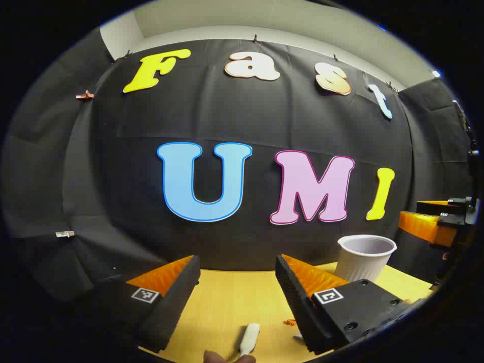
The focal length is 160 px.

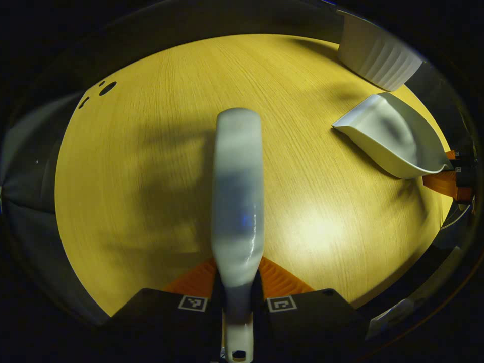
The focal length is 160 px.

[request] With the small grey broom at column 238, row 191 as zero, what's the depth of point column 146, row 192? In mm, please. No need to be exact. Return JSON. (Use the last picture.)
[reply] {"value_mm": 52}
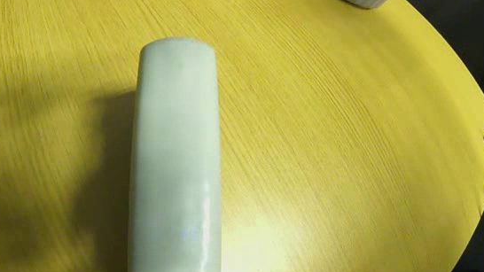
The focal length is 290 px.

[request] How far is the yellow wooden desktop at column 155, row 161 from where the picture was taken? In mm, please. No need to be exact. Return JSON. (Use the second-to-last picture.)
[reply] {"value_mm": 159}
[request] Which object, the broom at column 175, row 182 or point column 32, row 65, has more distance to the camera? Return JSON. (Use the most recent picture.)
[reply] {"value": "point column 32, row 65"}
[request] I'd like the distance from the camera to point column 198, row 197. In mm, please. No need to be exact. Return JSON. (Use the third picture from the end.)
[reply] {"value_mm": 538}
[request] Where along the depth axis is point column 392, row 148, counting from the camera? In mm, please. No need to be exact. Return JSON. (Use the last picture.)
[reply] {"value_mm": 231}
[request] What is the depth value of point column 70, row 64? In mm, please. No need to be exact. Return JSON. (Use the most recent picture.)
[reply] {"value_mm": 158}
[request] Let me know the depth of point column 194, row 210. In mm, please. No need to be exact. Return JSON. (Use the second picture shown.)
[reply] {"value_mm": 150}
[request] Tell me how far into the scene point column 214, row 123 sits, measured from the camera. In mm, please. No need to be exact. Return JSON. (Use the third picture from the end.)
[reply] {"value_mm": 525}
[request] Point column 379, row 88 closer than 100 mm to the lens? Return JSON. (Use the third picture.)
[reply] {"value": false}
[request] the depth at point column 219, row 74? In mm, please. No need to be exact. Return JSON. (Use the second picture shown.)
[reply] {"value_mm": 184}
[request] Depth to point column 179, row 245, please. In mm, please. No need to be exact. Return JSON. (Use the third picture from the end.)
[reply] {"value_mm": 564}
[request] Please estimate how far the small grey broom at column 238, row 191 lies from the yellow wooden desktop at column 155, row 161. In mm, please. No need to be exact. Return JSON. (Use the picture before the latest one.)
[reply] {"value_mm": 115}
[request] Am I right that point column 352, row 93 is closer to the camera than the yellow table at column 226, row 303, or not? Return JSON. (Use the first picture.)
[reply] {"value": false}
